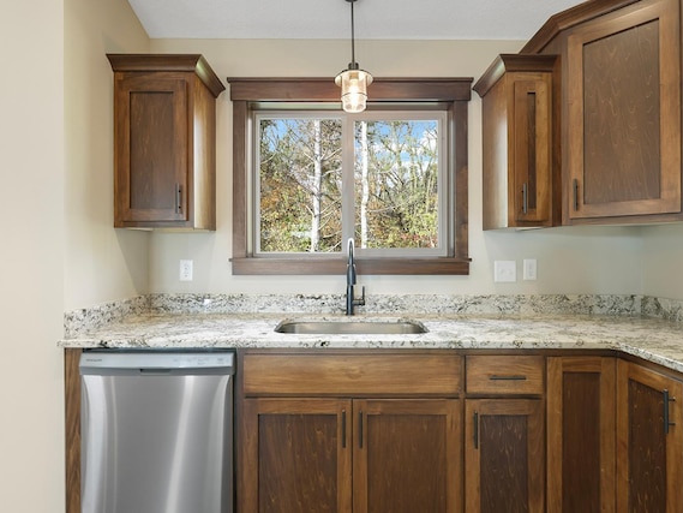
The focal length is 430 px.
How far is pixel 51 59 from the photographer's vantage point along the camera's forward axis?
1.70 metres

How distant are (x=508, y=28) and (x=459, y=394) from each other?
6.37ft

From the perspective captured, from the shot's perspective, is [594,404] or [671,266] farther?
[671,266]

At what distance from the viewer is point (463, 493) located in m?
1.71

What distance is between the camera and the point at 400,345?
1707mm

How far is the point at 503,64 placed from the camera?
2021 millimetres

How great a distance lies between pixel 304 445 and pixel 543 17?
94.3 inches

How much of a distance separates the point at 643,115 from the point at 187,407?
2.14m

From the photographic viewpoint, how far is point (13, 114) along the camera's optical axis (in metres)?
1.70

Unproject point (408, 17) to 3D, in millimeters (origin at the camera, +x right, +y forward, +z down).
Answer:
(351, 2254, -1247)

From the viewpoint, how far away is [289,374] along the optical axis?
172 centimetres

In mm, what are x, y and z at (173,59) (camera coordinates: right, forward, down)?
(-773, 1986, -905)

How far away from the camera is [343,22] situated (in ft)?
7.51

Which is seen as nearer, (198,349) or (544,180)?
(198,349)

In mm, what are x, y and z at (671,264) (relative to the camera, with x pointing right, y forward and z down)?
(1655, 2162, 42)

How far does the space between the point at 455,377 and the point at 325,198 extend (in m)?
1.26

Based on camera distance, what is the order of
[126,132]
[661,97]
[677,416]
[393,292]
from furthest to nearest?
[393,292]
[126,132]
[661,97]
[677,416]

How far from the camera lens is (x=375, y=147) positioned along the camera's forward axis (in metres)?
2.50

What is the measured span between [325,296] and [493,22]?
5.64ft

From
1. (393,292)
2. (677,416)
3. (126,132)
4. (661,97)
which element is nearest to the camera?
(677,416)

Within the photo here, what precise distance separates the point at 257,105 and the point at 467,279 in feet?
5.11

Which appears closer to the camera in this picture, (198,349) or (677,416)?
(677,416)

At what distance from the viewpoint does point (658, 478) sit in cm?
148
